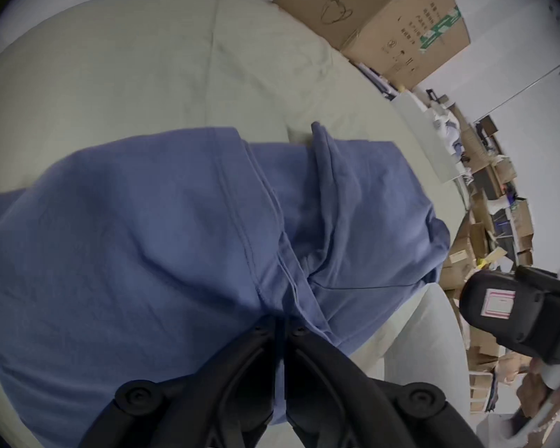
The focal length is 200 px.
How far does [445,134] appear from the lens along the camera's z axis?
0.378m

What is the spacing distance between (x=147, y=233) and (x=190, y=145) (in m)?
0.060

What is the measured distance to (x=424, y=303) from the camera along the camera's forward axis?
21.1 centimetres

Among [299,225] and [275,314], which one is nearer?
[275,314]

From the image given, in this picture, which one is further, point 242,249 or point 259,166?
point 259,166

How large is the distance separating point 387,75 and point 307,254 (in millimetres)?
852

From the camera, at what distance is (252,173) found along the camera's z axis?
12.5 centimetres

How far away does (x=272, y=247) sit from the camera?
11.4cm

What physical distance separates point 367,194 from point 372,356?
0.151 m

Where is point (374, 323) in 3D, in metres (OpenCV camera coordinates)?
(0.078, 0.081, 0.137)

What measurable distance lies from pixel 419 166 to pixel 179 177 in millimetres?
431

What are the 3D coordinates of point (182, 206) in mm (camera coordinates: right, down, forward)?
(-54, -10, 102)

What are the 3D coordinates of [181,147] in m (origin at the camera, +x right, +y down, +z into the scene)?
(-0.061, -0.048, 0.108)

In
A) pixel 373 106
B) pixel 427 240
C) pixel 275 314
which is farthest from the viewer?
pixel 373 106

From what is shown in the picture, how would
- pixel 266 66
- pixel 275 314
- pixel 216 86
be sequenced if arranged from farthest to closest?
pixel 266 66
pixel 216 86
pixel 275 314

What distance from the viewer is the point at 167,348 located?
0.084 meters

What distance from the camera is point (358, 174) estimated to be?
0.573 feet

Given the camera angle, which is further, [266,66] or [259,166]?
[266,66]

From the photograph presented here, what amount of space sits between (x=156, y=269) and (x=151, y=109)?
4.86 inches

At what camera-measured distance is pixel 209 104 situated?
14.5 centimetres

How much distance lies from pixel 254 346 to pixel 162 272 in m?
0.061

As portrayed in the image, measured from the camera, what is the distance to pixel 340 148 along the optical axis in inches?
7.16

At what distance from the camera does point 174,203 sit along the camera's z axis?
9.9 cm
